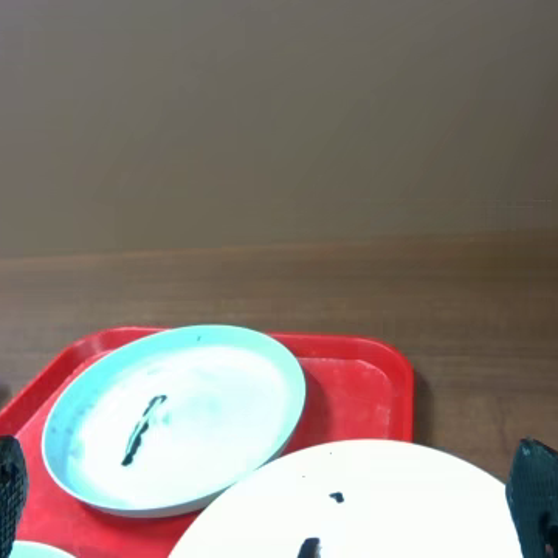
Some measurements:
1. How far left or right should I steer the arm to line up with the back blue plate located at (174, 417)?
2.8 in left
2. Give the lateral move that would center the gripper on the white plate located at (372, 504).
2.2 in right
3. Gripper-frame vertical error to the white plate located at (372, 504)?
6.1 in down
